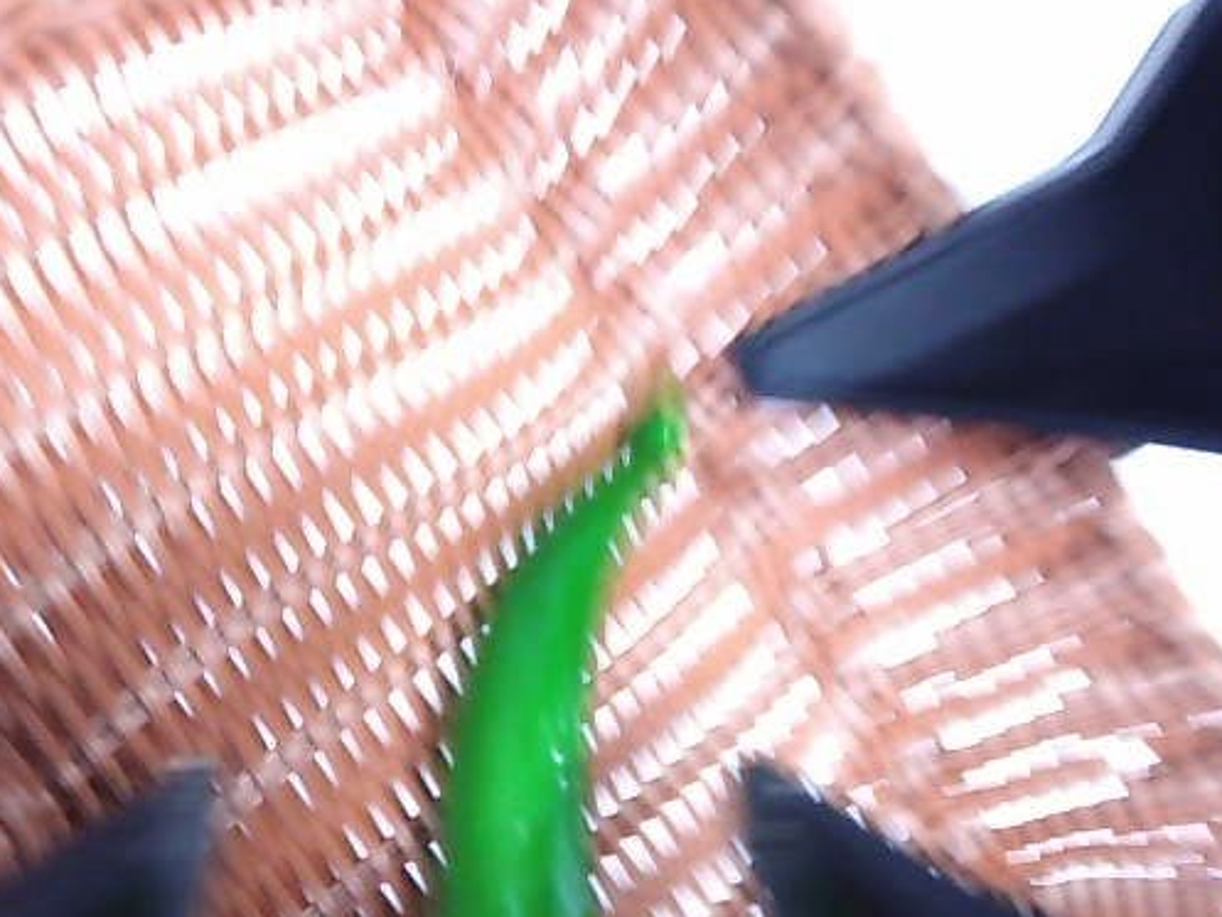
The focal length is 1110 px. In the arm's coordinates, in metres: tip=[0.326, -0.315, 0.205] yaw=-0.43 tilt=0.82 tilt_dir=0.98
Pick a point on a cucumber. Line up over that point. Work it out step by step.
Cucumber: at (537, 910)
Where the gripper would land: (445, 841)
Offset right in the image ≈ 0.012 m
Offset up in the image ≈ -0.010 m
Image right, in the arm's axes = (cos(yaw), sin(yaw)) = (cos(-0.43), sin(-0.43)) = (0.909, -0.417)
Image up, in the arm's axes = (-sin(yaw), cos(yaw)) = (0.417, 0.909)
Move = offset right × image right + offset up × image up = 0.012 × (0.909, -0.417) + (-0.010) × (0.417, 0.909) = (0.007, -0.014) m
Target = tip + move = (0.326, -0.315) + (0.007, -0.014) = (0.333, -0.329) m
Length of the move = √(0.007² + (-0.014)²) = 0.016 m
Already lined up (within 0.02 m)? 0.016 < 0.02, so yes
